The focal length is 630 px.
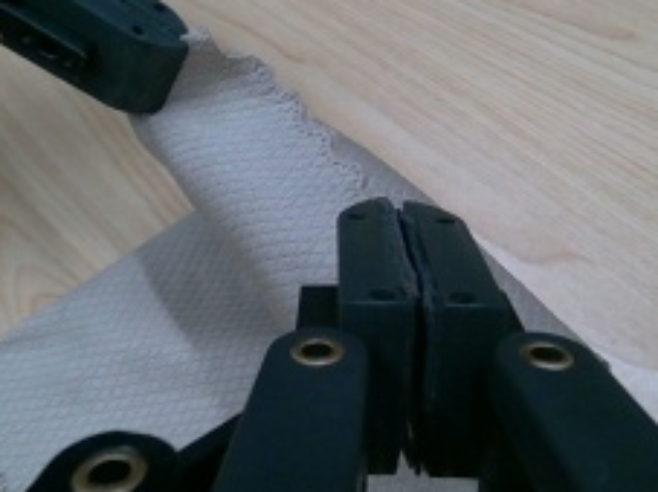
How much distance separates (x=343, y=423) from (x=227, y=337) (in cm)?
12.9

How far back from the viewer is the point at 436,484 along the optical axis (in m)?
0.150

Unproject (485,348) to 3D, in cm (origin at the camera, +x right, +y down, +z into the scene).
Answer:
(1.9, 1.2, 7.5)

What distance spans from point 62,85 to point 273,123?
0.154 meters

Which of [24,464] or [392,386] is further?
[24,464]

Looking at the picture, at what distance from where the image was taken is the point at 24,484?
0.548 ft

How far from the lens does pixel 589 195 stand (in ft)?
0.642

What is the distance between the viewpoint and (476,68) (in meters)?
0.238

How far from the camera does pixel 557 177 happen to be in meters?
0.201

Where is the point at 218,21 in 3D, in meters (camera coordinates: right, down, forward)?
(-0.049, -0.100, 0.278)

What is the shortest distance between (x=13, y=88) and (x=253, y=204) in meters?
0.193

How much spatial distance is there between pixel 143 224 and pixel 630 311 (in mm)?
154

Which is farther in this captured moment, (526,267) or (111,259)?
(111,259)

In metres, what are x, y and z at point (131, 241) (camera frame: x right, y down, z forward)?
(-0.065, -0.002, 0.211)

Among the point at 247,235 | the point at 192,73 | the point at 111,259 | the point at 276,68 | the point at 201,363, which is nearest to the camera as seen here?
the point at 247,235

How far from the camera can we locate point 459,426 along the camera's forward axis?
0.254 feet

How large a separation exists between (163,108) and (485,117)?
0.116m

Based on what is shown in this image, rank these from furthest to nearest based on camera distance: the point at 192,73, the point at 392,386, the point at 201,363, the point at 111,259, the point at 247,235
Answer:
the point at 111,259 → the point at 201,363 → the point at 192,73 → the point at 247,235 → the point at 392,386

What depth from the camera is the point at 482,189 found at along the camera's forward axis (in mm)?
203

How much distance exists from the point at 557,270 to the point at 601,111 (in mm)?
70

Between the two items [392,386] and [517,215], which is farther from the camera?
[517,215]

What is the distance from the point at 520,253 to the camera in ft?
0.613

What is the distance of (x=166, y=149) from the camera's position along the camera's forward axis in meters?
0.157
